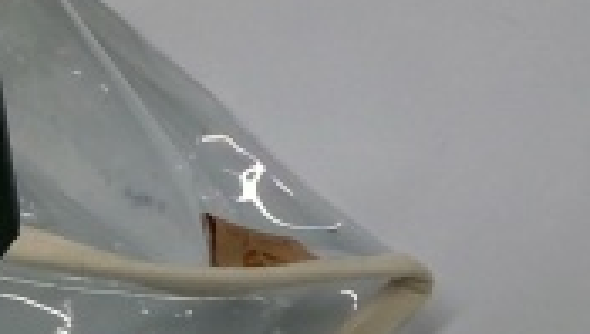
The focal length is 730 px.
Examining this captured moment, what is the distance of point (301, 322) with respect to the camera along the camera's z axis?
19.4 cm

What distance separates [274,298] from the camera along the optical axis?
0.199 metres

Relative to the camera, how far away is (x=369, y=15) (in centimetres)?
29.5

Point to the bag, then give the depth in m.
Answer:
(116, 190), 0.231 m

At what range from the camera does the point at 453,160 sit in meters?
0.234

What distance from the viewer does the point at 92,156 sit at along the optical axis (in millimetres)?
242

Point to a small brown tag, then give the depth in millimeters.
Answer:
(257, 241), 184 millimeters

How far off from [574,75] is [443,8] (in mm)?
63

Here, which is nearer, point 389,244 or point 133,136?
point 389,244

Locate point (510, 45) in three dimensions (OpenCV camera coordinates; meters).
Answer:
(0.083, -0.047, 0.276)

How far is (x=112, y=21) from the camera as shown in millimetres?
300

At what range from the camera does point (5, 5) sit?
313mm

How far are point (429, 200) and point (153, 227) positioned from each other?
0.083 meters

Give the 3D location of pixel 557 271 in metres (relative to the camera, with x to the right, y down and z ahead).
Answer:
(0.072, 0.028, 0.202)

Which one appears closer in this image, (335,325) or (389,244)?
(335,325)

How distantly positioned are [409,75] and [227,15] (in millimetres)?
84

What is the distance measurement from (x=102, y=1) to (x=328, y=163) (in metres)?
0.140

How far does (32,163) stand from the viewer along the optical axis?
24.0 cm
